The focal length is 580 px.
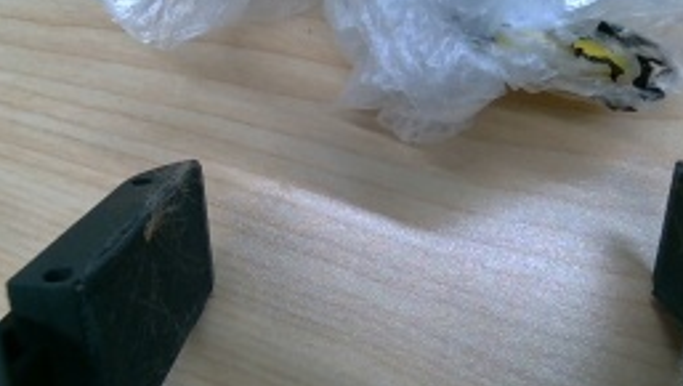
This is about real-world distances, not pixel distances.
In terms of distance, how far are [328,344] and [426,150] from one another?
4.1 centimetres

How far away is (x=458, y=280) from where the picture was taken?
0.100 m

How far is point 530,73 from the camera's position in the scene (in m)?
0.088

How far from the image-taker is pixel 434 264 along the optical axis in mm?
102

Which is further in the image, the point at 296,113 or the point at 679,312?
the point at 296,113

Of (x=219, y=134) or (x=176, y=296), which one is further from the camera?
(x=219, y=134)

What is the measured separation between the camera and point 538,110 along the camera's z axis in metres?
0.114

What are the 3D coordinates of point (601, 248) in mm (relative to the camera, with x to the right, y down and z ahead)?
(47, 10, 101)

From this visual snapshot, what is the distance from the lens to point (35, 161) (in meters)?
0.116

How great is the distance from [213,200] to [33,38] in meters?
0.059

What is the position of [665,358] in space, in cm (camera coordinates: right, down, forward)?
(5.4, 2.7, 9.2)

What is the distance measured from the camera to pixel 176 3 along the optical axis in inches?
3.77

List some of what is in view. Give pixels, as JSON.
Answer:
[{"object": "crumpled clear wrapper", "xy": [450, 3]}]

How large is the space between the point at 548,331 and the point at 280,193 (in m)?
0.054

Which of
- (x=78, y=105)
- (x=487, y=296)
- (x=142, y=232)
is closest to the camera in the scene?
(x=142, y=232)

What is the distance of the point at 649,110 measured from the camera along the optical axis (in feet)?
0.369

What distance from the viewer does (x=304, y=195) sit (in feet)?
0.359

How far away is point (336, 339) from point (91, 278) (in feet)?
0.150
